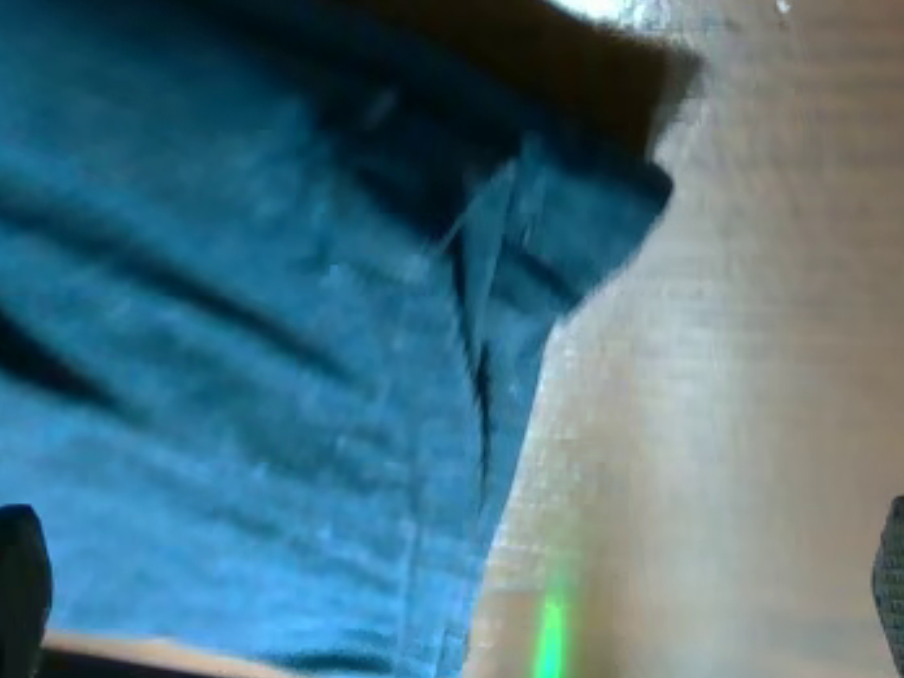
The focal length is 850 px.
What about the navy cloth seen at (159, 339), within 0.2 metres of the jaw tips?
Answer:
Yes
